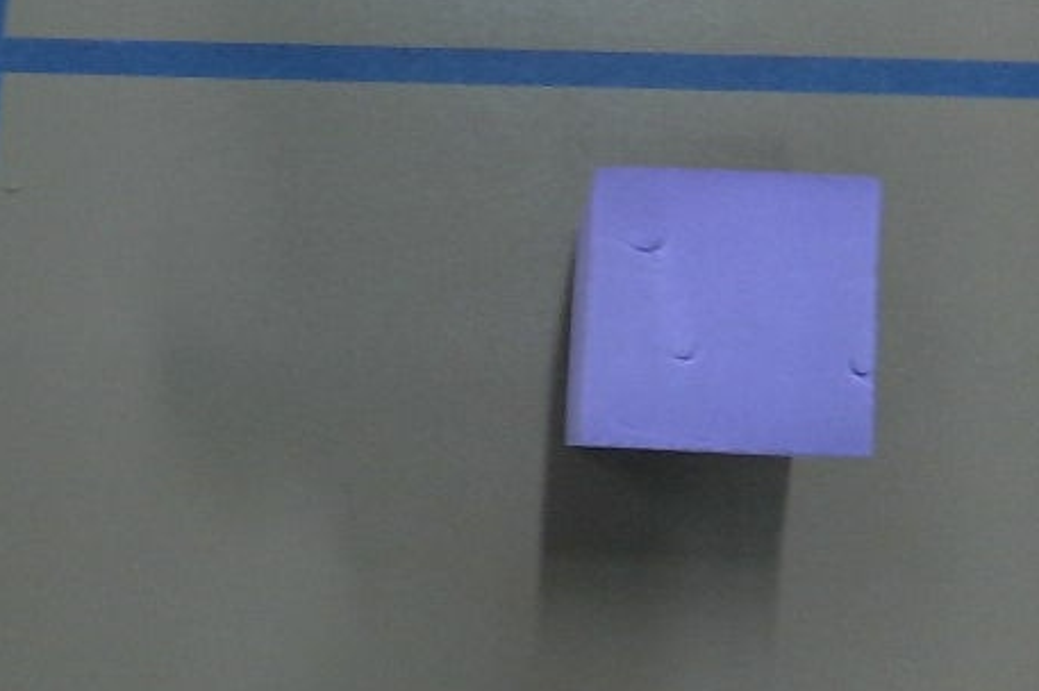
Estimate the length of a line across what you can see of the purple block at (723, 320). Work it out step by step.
True size ≈ 6.0 cm
Endpoints: (719, 450), (729, 170)
Size in the image = √((729 − 719)² + (450 − 170)²) = 280 px
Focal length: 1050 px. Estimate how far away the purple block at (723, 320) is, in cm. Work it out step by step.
Depth = focal length × true size / size in the image = 1050 × 6.0 / 280 = 22.5 cm
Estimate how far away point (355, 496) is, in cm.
28.2
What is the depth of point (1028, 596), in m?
0.274
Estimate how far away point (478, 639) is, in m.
0.279
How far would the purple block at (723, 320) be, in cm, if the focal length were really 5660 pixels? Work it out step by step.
Depth = focal length × true size / size in the image = 5660 × 6.0 / 280 = 121.3 cm
